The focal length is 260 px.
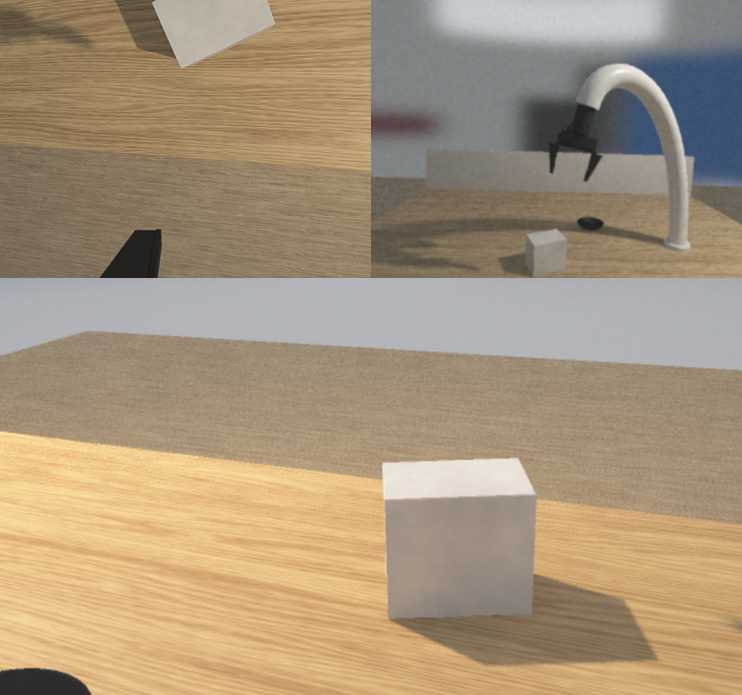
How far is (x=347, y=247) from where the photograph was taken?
4.570 ft

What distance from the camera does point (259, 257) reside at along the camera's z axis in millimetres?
1541

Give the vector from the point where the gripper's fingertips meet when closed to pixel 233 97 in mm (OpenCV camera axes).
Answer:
(39, -99, 300)

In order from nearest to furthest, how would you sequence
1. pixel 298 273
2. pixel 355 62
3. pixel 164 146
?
pixel 355 62 < pixel 164 146 < pixel 298 273

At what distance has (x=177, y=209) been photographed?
1.559m

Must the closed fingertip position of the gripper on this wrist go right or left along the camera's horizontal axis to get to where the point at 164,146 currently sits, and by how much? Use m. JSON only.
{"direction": "left", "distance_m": 0.069}

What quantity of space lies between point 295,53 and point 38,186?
1.846m

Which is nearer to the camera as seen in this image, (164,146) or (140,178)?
(164,146)

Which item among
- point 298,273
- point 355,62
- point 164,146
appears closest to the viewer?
point 355,62

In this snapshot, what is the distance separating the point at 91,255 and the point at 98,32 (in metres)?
1.815

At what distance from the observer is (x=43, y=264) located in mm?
1995

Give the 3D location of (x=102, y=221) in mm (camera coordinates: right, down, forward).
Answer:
(-541, 537, 1719)

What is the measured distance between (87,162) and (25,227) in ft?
2.668

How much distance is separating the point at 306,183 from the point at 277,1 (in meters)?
1.174

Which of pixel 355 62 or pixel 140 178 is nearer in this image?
pixel 355 62

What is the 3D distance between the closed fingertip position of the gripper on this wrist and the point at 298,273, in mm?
1718

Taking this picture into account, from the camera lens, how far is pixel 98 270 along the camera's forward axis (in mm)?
1882

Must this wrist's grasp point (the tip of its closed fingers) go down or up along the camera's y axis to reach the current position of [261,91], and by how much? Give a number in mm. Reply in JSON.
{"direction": "up", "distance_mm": 106}

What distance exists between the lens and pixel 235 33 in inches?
10.90

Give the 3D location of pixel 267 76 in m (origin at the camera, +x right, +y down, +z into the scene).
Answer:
(0.117, -0.090, 0.377)

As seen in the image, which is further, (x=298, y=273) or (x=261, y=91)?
(x=298, y=273)

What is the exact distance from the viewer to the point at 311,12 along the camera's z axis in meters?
0.340

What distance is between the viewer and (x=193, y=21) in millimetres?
282

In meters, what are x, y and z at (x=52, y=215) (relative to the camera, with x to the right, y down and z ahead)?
(-0.920, 0.529, 1.808)

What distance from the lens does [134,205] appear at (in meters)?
1.620

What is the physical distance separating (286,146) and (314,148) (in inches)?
1.60

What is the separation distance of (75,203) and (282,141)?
1.640m
